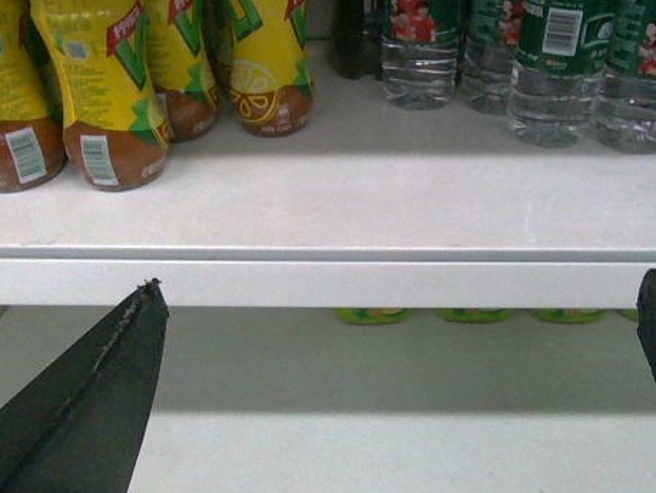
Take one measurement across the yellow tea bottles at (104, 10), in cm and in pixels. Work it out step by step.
True size: about 5.9 cm
Edges: (39, 28), (141, 1)
Apparent size = sqrt((141 - 39)^2 + (28 - 1)^2) = 106 px
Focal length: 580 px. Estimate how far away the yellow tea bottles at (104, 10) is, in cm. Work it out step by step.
Depth = focal length * true size / apparent size = 580 * 5.9 / 106 = 32.3 cm
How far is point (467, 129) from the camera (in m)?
0.467
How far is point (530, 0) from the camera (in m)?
0.400
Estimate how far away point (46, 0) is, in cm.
31.5
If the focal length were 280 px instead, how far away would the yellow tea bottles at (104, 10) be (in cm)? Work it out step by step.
Depth = focal length * true size / apparent size = 280 * 5.9 / 106 = 15.6 cm
